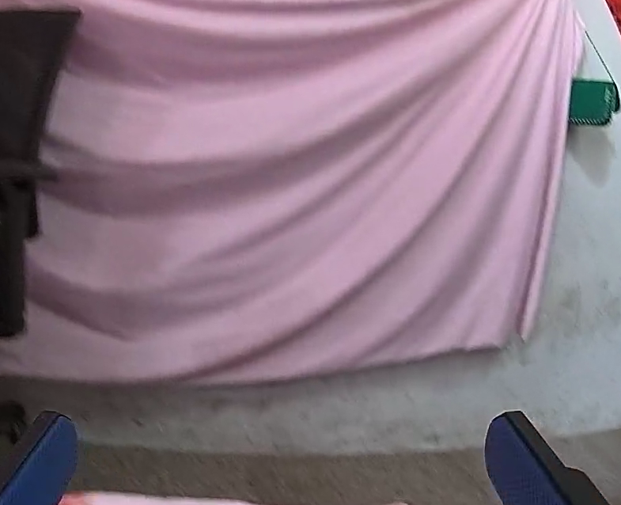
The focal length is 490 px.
How far back is the surface at (509,281) relative to the surface at (232,313), as seen by the camera?
Options: 10.4 centimetres | 3.9 centimetres | 6.3 centimetres | 16.9 centimetres
-> 16.9 centimetres
